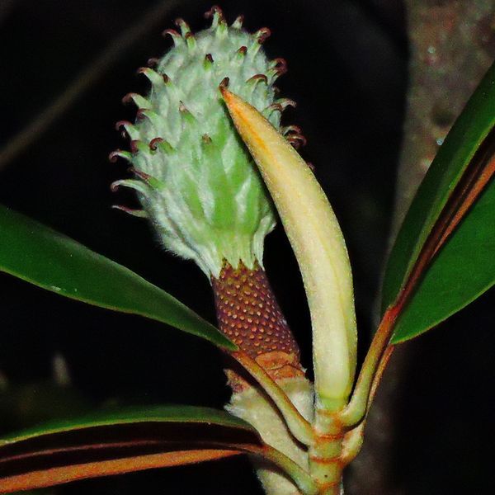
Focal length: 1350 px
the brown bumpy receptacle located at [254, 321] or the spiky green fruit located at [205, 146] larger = the spiky green fruit
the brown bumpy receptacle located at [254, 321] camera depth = 10.0 in
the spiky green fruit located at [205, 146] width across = 1.4 in
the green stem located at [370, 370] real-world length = 0.9 in
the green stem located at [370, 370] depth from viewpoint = 9.0 in
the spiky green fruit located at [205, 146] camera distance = 10.0 in
